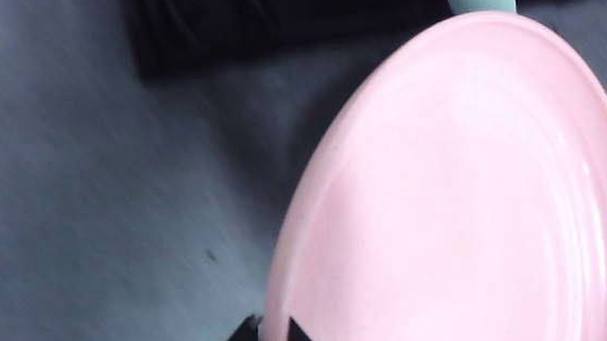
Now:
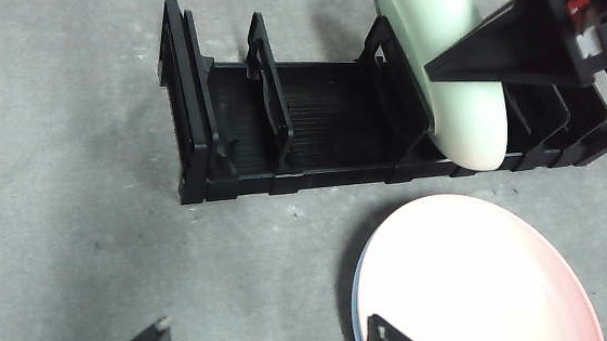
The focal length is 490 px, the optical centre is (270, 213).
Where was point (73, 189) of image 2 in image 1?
[9, 73]
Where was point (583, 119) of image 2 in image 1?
out of view
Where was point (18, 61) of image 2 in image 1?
out of view
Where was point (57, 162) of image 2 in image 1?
out of view
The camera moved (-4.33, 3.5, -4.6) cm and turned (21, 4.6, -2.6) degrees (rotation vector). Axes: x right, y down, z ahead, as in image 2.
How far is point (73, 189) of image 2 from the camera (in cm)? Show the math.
Match in image 1: (9, 73)
Lens distortion: small
With the camera's turn undone = (9, 73) rotated by (-21, -4.6, 2.6) degrees = (-29, 242)
Parallax in x = -29 - 73 = -102 px
Pixels from centre = -29 - 270 = -299 px
Depth = (focal length * move right - pixels from centre * move ahead) / parallax = (490 * (-4.33) - (-299) * (-4.6)) / (-102) = (-2121.7 - 1375.4) / (-102) = -3497.1 / (-102) = 34.3 cm
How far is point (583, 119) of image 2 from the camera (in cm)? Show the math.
Match in image 1: out of view, so can't triangulate
Estimated depth ~ 43.3 cm
